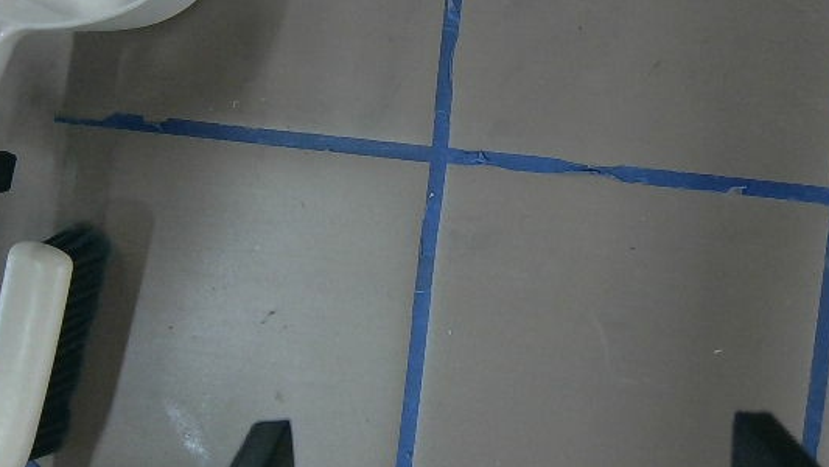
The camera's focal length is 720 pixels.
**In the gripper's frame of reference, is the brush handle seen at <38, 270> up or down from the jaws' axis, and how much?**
Move the gripper 2.5 cm down.

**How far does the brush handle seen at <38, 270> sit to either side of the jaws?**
Just about 25.0 cm to the left.

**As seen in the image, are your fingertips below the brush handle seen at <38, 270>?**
Yes.

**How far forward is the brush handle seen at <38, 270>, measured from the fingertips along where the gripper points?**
Roughly 24.9 cm.

